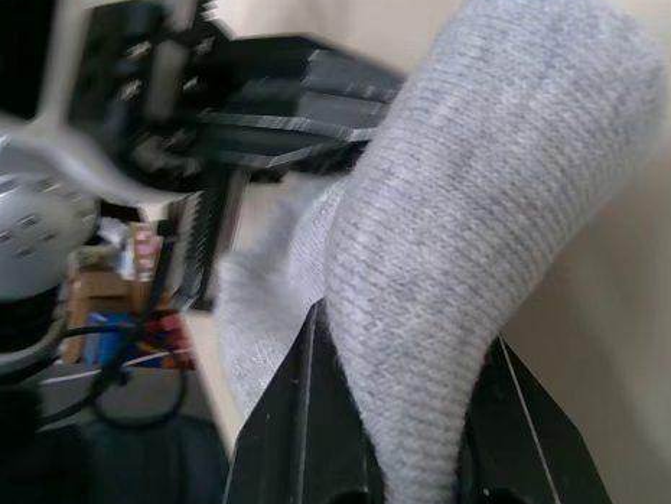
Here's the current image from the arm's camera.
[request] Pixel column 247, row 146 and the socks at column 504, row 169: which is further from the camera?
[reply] pixel column 247, row 146
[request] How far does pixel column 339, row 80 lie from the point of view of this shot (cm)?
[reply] 12.5
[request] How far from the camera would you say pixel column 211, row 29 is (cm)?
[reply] 14.9
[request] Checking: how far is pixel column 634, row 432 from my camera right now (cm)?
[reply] 8.5
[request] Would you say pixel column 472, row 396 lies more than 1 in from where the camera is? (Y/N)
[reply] Y
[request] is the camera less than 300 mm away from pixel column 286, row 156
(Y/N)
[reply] Y
